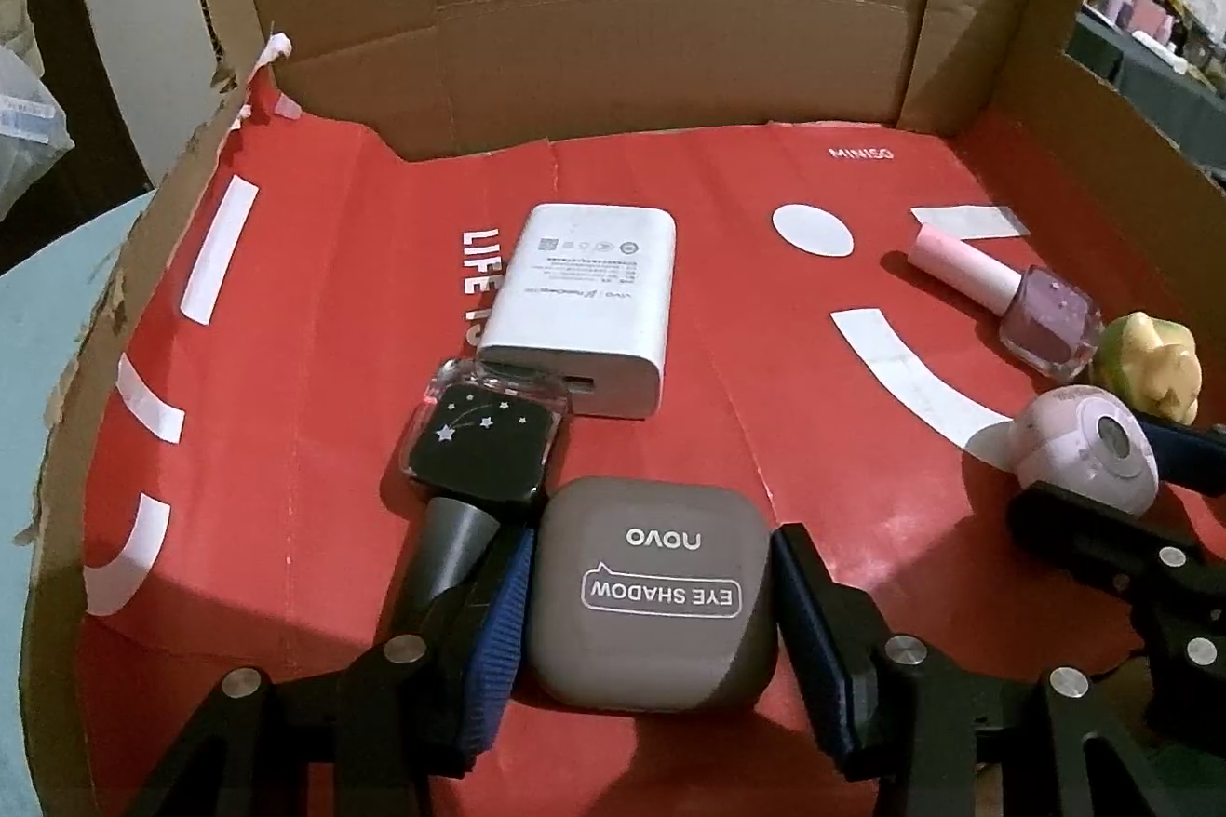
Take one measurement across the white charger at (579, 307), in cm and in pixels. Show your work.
True span ≈ 4.4 cm
Edges: (492, 300), (669, 316)
Span in pixels = √((669 - 492)² + (316 - 300)²) = 178 px
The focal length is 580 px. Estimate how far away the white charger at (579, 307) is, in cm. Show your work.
Depth = focal length · true span / span in pixels = 580 · 4.4 / 178 = 14.3 cm
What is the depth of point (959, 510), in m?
0.135
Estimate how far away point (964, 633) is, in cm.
11.6
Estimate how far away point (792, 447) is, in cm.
14.4
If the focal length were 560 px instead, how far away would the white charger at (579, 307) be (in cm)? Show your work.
Depth = focal length · true span / span in pixels = 560 · 4.4 / 178 = 13.8 cm
